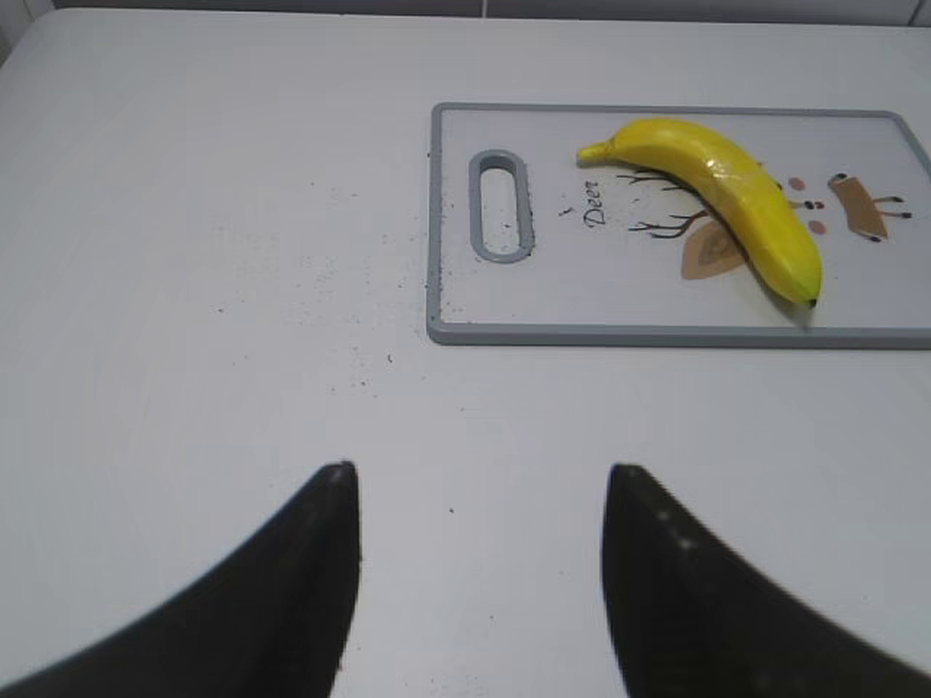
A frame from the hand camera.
how much up/down does the arm need to go, in the gripper's own frame, to face the banana @ x=725, y=175 straight on
up: 0.4 cm

The banana @ x=725, y=175 sideways from the fingers: how far?
right: 15.8 cm

